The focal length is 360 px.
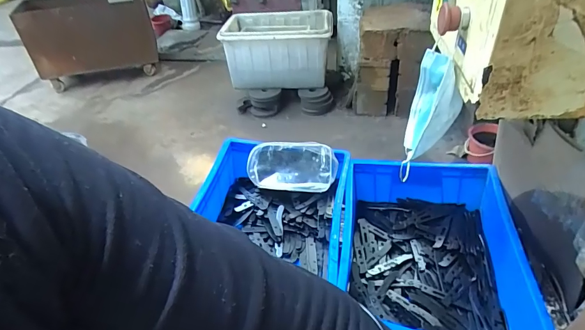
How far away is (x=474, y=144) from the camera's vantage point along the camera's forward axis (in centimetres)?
186.7

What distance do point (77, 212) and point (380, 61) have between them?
198.8 cm

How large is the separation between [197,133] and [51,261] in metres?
2.29

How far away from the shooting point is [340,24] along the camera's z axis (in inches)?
93.55

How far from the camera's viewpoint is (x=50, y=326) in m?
0.16

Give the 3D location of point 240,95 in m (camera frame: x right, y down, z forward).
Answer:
(-0.341, -0.454, 2.390)

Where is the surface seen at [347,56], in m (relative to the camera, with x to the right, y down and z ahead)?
(0.373, -0.731, 2.464)

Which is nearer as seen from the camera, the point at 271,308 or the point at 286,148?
the point at 271,308

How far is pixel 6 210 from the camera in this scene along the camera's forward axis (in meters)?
0.15

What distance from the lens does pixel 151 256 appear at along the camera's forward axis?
0.19 m

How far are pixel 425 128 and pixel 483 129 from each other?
1.50 metres

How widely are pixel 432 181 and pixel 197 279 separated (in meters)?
0.69

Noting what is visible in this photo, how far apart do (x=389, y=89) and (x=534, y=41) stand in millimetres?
1782

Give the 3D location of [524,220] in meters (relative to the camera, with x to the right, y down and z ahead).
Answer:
(0.431, 0.103, 0.679)

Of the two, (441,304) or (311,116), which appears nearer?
(441,304)

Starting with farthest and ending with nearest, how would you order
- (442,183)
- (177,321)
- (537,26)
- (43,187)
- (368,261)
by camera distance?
(442,183)
(368,261)
(537,26)
(177,321)
(43,187)

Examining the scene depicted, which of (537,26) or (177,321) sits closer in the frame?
(177,321)

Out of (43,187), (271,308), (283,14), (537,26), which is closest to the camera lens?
(43,187)

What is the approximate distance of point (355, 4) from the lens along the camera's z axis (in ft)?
7.25

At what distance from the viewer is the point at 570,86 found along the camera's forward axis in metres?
0.40

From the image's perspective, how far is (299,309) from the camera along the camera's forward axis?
9.47 inches

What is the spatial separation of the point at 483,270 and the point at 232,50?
198.8 cm

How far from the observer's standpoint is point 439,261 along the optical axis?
0.71 meters
